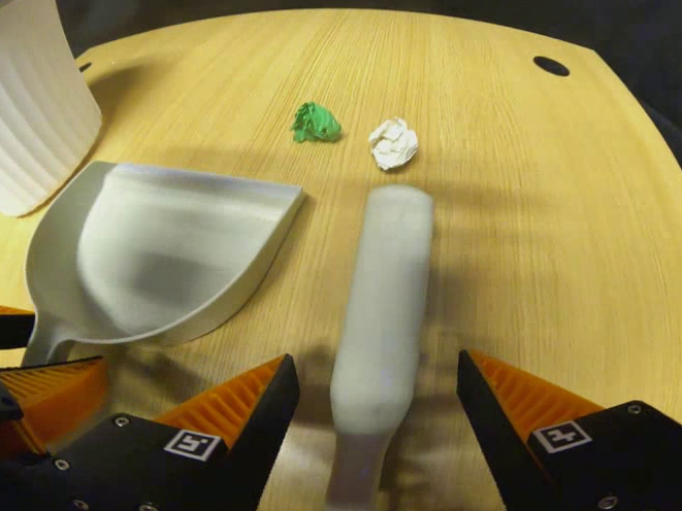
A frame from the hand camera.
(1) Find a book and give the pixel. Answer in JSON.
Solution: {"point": null}
(2) Point (425, 114) — depth? Give it in inches. Answer in JSON.
Solution: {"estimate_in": 11.3}
(3) Point to the desk, then give the depth in inches. Answer in JSON.
Solution: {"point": [581, 254], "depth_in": 8.4}
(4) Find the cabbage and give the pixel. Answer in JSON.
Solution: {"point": null}
